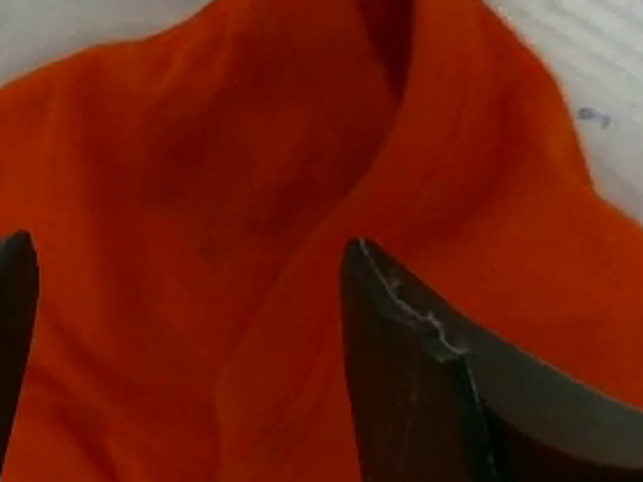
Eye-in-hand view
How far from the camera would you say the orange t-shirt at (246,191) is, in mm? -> 202
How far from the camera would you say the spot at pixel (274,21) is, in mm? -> 179
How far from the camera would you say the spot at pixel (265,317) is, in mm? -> 195
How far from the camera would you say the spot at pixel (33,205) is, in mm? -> 200
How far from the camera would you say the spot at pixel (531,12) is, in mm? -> 192
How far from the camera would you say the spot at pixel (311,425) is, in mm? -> 202
